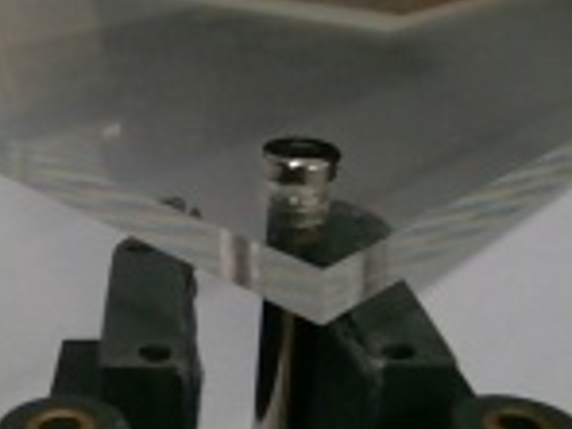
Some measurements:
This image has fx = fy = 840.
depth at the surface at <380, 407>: 8cm
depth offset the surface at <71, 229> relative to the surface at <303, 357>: 10cm
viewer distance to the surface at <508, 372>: 20cm
